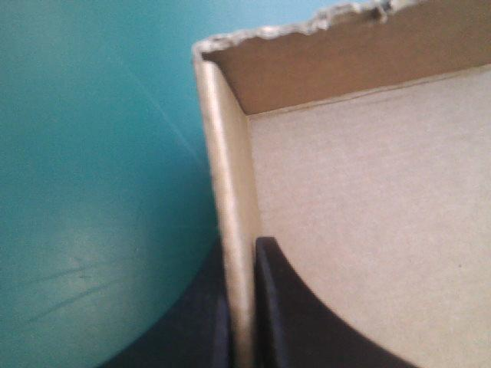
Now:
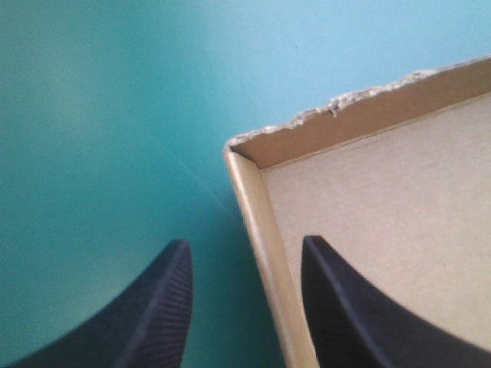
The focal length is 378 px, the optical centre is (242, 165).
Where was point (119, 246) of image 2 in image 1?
[36, 176]
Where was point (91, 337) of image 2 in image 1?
on the gripper
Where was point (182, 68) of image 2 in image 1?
out of view
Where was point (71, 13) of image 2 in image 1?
out of view
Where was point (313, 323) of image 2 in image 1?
on the gripper
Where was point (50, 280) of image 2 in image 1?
out of view
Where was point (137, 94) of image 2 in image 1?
out of view
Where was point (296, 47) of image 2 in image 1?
out of view
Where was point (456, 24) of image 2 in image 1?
out of view
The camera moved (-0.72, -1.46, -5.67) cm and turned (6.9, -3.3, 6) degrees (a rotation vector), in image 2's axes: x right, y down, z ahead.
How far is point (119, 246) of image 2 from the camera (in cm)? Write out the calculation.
Match in image 1: (36, 176)
Lens distortion: small
Corrected for the turn = (36, 176) rotated by (-6.9, 3.3, -6) degrees = (65, 241)
Shift in x = 65 - 119 = -54 px
Pixels from centre = 65 - 242 = -177 px
Depth = (focal length * move right - pixels from centre * move ahead) / shift = (378 * (-0.72) - (-177) * (-5.67)) / (-54) = (-272.16 - 1003.59) / (-54) = -1275.75 / (-54) = 23.6 cm
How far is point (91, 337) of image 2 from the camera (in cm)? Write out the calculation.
Match in image 1: it moves with the camera, so can't triangulate
Depth by eye ~ 6.8 cm
